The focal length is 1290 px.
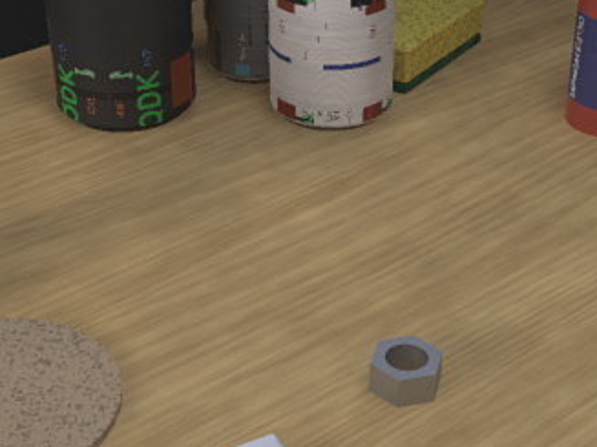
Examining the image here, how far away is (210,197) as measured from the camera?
625 millimetres

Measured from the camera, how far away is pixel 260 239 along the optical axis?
0.59m

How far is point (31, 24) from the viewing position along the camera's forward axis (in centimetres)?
108.1

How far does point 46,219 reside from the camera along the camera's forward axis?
1.995ft

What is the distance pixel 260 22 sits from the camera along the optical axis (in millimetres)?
709

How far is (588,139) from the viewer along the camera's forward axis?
2.214ft

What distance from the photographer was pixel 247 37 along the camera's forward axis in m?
0.71

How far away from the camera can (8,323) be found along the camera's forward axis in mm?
531
